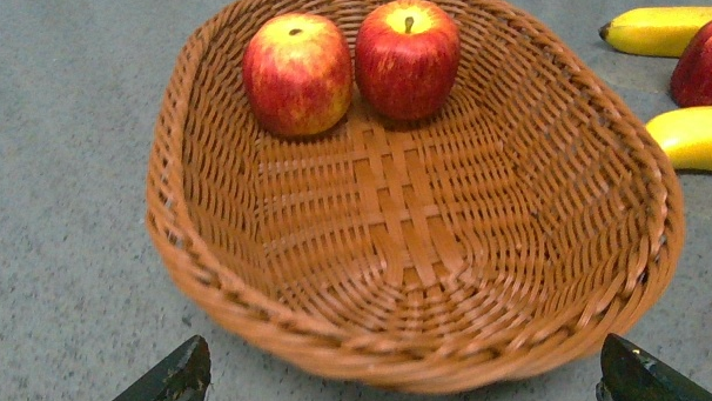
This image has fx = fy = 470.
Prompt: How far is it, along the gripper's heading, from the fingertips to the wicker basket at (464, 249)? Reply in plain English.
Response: The gripper's remaining advance to be level with the wicker basket is 0.13 meters.

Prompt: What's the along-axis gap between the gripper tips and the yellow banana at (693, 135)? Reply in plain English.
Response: In the pointing direction, the distance still to close between the jaws and the yellow banana at (693, 135) is 0.21 meters.

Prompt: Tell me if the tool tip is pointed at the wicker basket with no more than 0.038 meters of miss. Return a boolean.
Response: False

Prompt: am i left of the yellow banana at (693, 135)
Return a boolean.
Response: True

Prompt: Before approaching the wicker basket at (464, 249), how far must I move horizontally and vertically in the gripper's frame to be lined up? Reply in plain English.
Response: In the gripper's own frame, pointing the fingers straight at the wicker basket at (464, 249) calls for a shift of 0.05 meters right and 0.06 meters down.

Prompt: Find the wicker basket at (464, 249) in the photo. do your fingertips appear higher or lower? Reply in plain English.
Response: The fingertips are lower in the photo.

